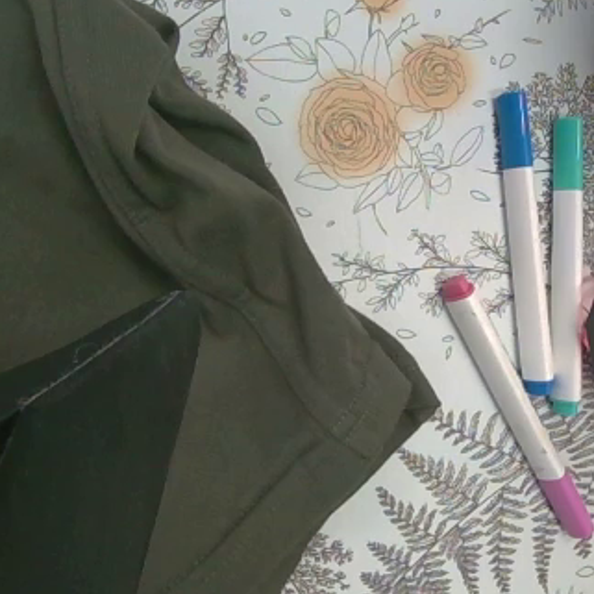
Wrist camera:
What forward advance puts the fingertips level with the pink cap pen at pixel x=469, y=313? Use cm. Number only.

7.1

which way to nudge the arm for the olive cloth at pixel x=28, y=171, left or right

left

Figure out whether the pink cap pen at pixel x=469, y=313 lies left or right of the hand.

right

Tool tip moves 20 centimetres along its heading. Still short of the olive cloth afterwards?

No

